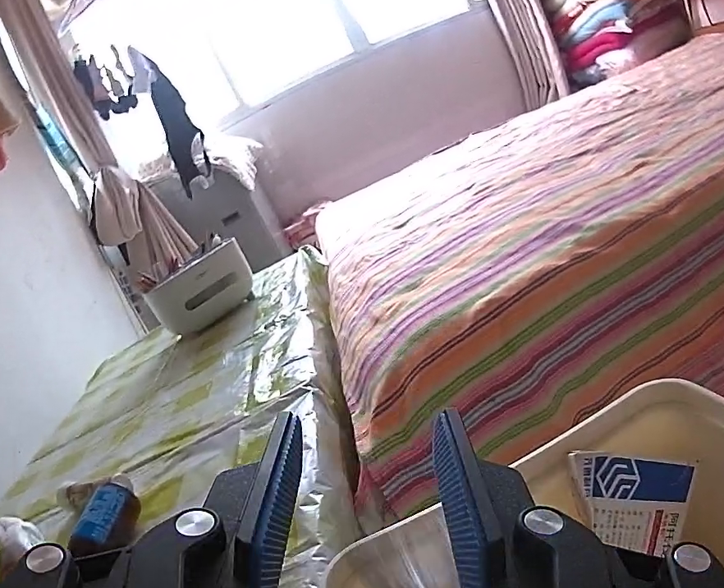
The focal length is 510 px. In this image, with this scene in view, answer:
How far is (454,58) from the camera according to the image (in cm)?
279.2

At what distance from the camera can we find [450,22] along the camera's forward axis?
2.737 m

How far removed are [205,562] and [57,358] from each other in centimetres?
141.9

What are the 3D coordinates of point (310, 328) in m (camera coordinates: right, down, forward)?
(-0.065, 0.043, 0.638)

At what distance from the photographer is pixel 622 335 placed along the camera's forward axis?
420 mm

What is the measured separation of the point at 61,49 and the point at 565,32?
258.9 centimetres

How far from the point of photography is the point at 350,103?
9.183 ft

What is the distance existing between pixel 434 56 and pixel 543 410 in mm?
2835

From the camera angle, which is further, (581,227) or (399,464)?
(581,227)

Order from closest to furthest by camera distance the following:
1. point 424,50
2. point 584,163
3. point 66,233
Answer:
point 584,163 < point 66,233 < point 424,50

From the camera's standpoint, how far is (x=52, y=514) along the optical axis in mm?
462

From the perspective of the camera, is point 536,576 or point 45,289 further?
point 45,289

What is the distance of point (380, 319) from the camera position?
54.2 cm

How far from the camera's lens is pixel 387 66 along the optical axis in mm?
2774

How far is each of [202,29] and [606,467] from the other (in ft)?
10.083

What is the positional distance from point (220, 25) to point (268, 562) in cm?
312.3

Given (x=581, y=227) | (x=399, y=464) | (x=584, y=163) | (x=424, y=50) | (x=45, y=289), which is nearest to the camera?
(x=399, y=464)

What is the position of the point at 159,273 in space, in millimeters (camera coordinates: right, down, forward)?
(-843, -90, 1988)

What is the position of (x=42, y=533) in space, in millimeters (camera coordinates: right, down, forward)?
(-351, 260, 425)

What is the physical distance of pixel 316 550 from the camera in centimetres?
25.4

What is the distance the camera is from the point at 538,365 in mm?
412

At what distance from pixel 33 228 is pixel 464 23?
102.82 inches
